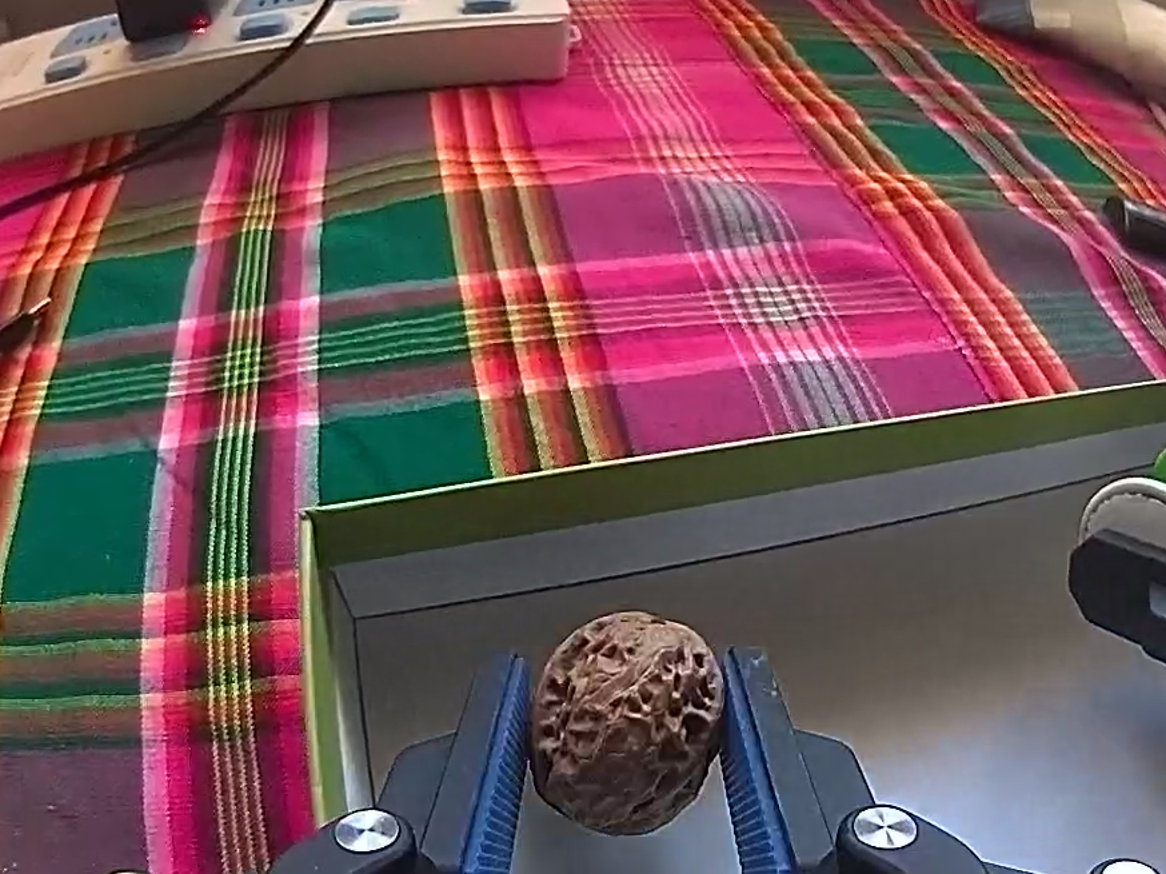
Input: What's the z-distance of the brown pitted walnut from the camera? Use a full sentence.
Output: Looking through the camera, the brown pitted walnut is about 10 cm away.
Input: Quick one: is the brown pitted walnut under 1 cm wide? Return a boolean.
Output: False
